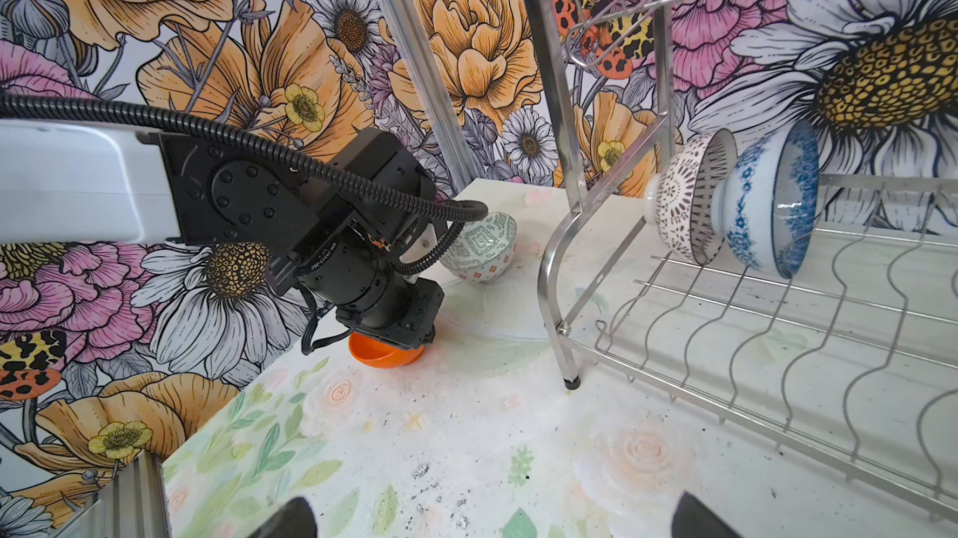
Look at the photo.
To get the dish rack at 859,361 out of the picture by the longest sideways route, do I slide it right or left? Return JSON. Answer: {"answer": "left"}
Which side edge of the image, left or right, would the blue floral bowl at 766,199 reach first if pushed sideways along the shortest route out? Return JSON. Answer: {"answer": "right"}
